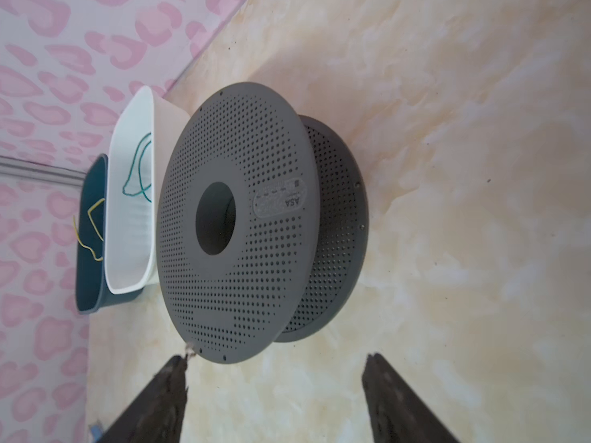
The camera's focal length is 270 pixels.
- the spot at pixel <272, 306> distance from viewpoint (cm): 16.3
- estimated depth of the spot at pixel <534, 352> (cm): 14.3
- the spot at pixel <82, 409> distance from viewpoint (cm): 62.3
